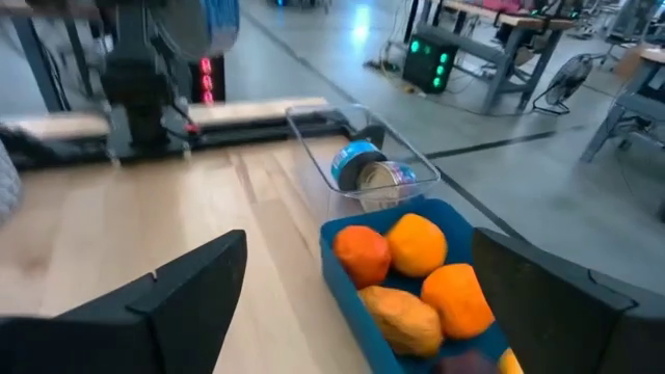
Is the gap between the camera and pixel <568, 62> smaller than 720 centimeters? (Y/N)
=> Y
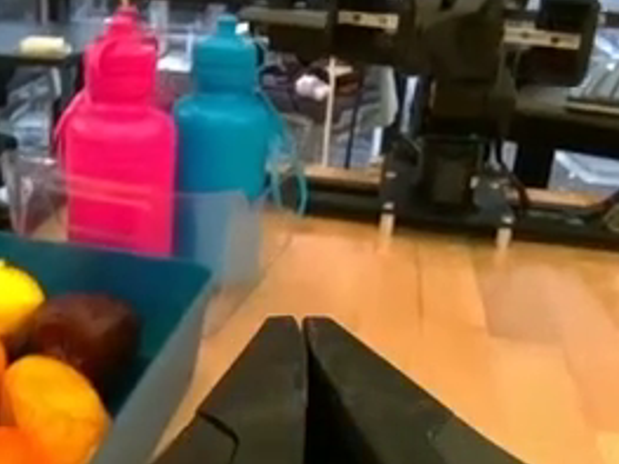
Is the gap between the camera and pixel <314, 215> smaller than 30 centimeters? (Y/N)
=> N
